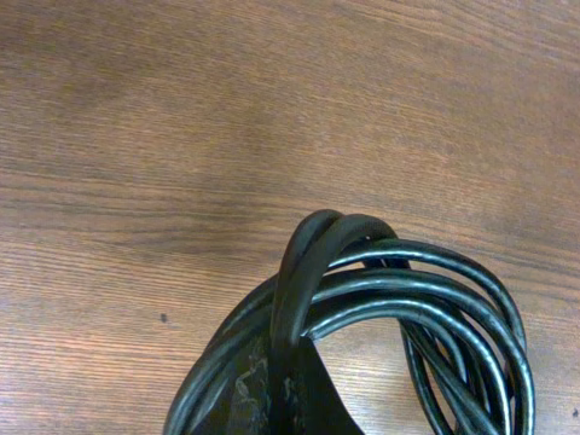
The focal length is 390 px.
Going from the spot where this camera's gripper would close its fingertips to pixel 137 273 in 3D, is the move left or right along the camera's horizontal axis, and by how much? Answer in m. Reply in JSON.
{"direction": "left", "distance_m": 0.087}

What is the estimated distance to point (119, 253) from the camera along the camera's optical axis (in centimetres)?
22.5

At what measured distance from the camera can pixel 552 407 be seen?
28.5 centimetres

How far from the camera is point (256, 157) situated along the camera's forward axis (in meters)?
0.243

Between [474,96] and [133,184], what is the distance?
237 mm

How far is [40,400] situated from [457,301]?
0.225 metres

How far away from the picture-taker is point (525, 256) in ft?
0.928

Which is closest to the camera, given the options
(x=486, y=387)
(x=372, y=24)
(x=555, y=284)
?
(x=486, y=387)

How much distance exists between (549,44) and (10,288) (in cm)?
39.6

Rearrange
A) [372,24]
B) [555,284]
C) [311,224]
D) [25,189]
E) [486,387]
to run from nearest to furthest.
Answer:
[311,224], [486,387], [25,189], [372,24], [555,284]

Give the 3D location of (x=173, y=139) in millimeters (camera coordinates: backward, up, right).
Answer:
(-233, 46, -69)

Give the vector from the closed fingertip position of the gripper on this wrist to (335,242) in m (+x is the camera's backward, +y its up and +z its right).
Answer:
(-0.005, 0.028, 0.013)

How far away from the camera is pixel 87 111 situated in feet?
0.732

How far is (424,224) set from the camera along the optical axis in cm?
26.6

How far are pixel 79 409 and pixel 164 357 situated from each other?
0.053 metres

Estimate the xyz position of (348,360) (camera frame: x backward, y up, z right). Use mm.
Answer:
(-252, -92, 38)

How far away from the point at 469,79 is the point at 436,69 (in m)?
0.026

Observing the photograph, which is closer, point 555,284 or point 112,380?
point 112,380

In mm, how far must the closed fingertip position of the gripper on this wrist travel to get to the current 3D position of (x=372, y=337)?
176

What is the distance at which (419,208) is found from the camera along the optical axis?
0.266 m

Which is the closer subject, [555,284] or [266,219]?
[266,219]

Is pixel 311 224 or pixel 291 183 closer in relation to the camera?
pixel 311 224

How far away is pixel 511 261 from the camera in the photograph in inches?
11.03

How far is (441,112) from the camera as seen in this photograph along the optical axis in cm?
27.2

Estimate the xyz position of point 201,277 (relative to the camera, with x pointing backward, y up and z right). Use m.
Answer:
(-0.234, -0.036, -0.053)

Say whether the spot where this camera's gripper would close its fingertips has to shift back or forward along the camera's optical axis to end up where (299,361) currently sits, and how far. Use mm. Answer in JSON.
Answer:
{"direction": "back", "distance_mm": 17}

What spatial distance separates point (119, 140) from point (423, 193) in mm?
196
